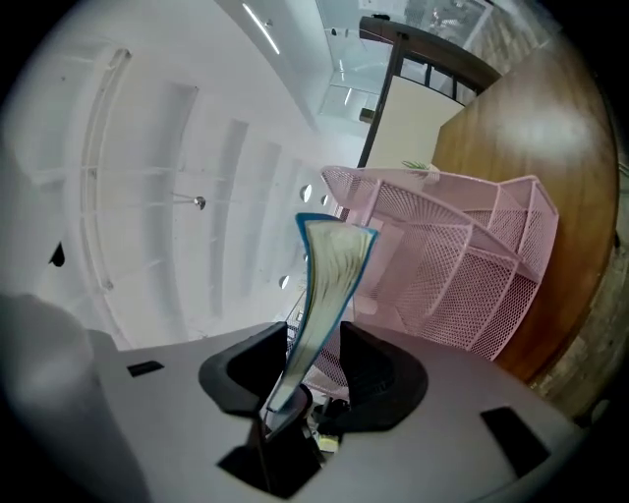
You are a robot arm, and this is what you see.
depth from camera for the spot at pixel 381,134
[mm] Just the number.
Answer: 506
